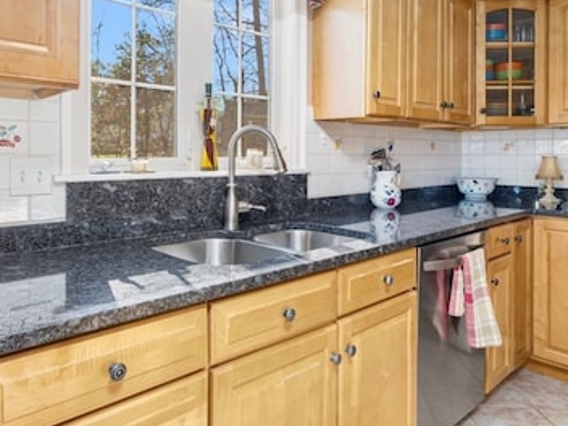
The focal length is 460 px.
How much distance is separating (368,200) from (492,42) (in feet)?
4.10

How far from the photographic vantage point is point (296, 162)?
226cm

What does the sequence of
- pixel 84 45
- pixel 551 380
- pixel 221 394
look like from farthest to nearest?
pixel 551 380, pixel 84 45, pixel 221 394

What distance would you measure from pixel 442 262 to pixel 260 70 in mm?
1170

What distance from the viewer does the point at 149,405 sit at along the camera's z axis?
3.27ft

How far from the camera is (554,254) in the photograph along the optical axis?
8.76 ft

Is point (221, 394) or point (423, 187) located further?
point (423, 187)

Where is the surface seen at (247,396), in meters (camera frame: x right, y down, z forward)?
(-0.10, 0.46, 1.22)

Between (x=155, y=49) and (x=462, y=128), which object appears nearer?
(x=155, y=49)

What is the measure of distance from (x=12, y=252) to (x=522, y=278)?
247cm

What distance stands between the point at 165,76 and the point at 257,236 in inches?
29.3

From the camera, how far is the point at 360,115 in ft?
6.94

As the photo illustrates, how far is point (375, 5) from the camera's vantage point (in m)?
2.05

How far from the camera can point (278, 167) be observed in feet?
5.95

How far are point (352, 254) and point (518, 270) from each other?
1531mm

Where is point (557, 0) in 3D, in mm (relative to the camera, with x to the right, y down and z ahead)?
(1603, -1263, 2761)

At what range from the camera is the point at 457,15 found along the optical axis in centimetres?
261

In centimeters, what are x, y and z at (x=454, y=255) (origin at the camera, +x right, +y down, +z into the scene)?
(69, 16, 201)

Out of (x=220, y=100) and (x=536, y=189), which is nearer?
(x=220, y=100)

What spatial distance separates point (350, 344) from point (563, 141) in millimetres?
2331

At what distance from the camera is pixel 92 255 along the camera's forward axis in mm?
1341

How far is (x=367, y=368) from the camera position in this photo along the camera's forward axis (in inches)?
64.0

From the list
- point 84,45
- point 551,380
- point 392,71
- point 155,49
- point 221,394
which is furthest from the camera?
point 551,380
